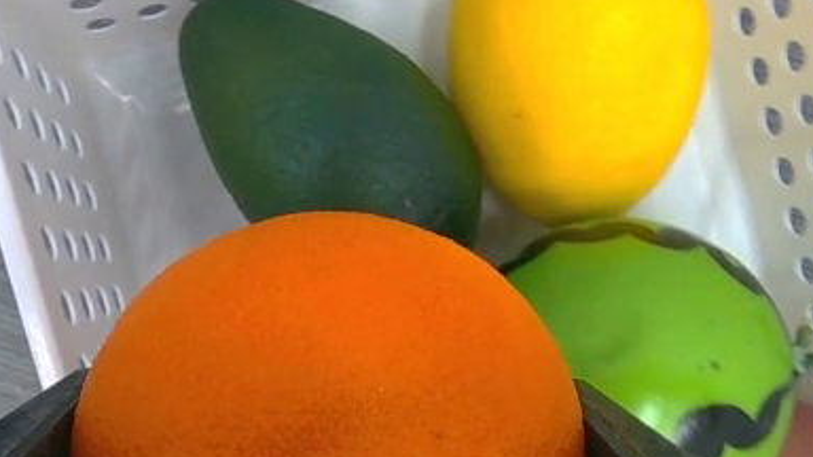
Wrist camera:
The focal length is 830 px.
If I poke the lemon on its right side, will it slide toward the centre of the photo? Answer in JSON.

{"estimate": "yes"}

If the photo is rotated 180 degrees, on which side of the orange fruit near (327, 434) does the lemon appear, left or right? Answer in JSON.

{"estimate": "left"}

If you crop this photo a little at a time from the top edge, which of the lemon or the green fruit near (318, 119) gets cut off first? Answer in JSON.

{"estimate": "the lemon"}

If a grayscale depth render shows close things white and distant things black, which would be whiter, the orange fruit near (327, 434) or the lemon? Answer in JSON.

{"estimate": "the orange fruit"}

